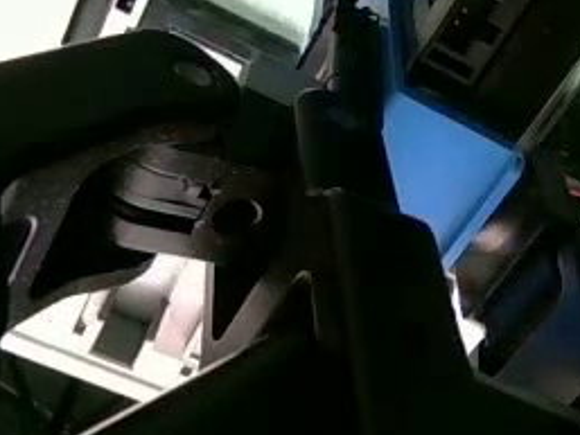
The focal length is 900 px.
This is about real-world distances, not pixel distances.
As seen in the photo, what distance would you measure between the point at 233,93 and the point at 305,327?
3.3 cm

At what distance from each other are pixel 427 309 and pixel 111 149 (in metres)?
0.04

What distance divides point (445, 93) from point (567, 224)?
27mm

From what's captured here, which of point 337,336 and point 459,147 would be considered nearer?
point 337,336

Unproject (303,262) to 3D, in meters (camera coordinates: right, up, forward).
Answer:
(0.002, -0.005, 0.094)

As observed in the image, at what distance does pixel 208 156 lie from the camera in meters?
0.10

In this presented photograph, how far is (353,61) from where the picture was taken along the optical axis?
0.13 m

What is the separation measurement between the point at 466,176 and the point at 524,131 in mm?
12

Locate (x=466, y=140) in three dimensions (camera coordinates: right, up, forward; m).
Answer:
(0.026, 0.011, 0.130)

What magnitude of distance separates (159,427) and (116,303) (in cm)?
54.6

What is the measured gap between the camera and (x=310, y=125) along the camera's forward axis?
0.363 ft

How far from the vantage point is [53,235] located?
99 mm

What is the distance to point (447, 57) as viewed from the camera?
13.2 cm

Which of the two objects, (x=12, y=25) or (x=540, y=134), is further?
(x=12, y=25)

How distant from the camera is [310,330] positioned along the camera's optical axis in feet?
0.29

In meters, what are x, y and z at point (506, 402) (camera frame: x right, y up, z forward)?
(0.020, -0.017, 0.081)

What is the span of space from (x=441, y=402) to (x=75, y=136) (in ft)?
0.14

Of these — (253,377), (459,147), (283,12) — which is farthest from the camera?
(283,12)

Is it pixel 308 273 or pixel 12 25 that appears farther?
pixel 12 25

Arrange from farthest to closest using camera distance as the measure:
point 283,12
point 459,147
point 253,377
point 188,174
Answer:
point 283,12
point 459,147
point 188,174
point 253,377

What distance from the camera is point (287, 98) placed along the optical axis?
119 mm

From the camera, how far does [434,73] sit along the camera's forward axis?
0.13 meters

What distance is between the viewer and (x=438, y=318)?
0.280 feet
